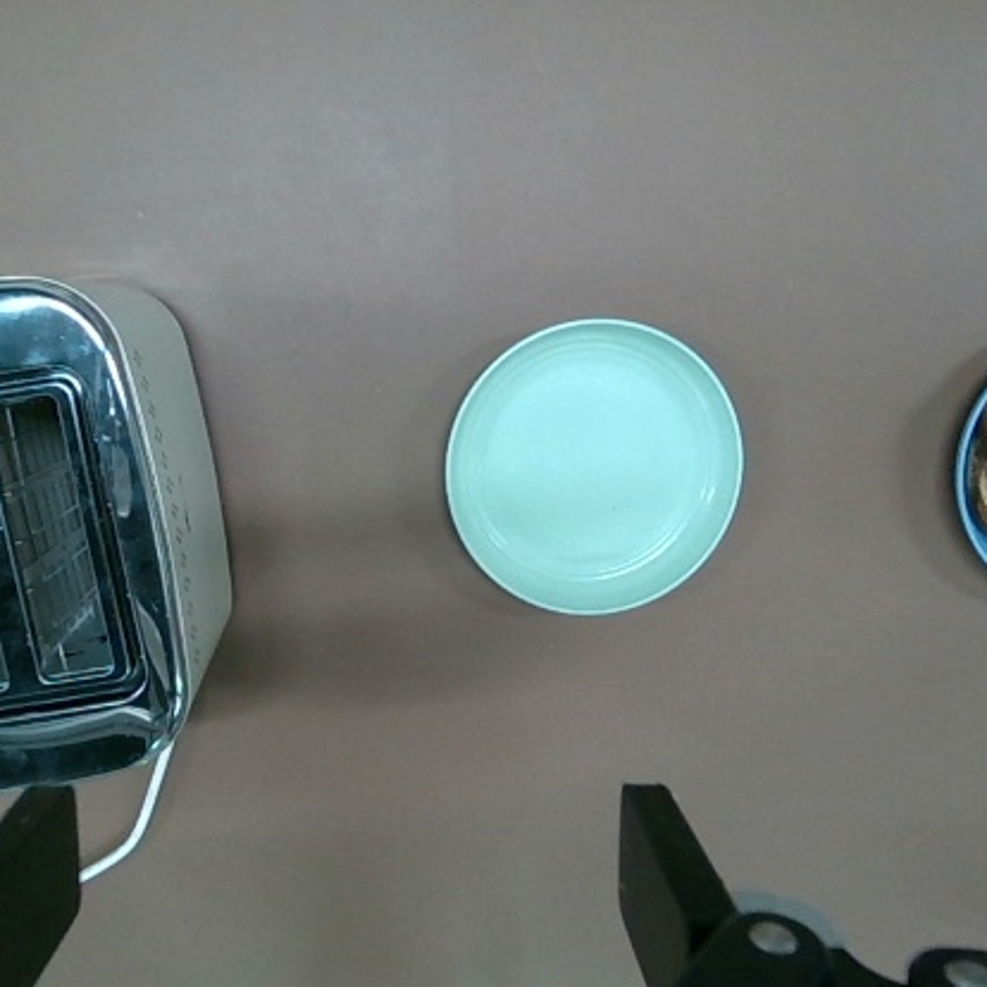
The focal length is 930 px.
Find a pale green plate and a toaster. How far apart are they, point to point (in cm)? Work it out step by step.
Pale green plate: at (597, 439), depth ≈ 62.6 cm
Toaster: at (13, 451), depth ≈ 45.9 cm
Gap in the image plane ≈ 32.4 cm
Depth gap = 62.6 − 45.9 = 16.7 cm
Straight-line distance = √(gap in the image plane² + depth gap²) = √(32.4² + 16.7²) = 36.5 cm
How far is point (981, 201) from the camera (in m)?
0.62
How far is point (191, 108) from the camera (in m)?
0.58
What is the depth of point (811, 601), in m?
0.66
